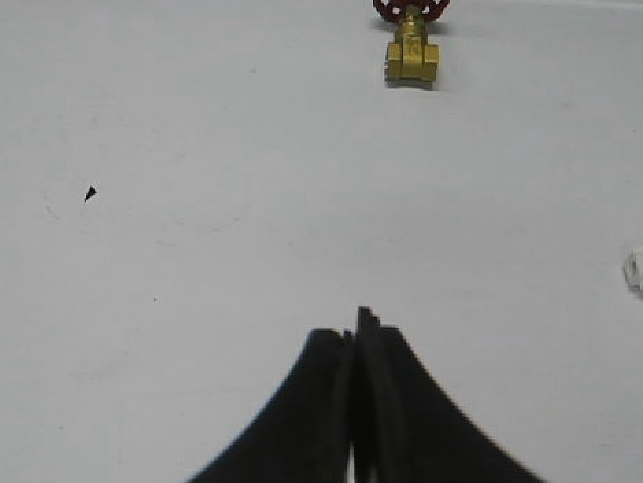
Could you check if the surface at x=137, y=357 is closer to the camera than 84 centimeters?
yes

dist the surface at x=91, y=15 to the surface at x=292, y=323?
29.0 centimeters

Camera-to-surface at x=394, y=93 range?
45.2 centimeters

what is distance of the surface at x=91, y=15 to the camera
49.0 centimeters

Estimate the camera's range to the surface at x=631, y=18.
50.5 centimeters

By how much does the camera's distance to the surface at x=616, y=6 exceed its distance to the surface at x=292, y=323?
16.3 centimeters

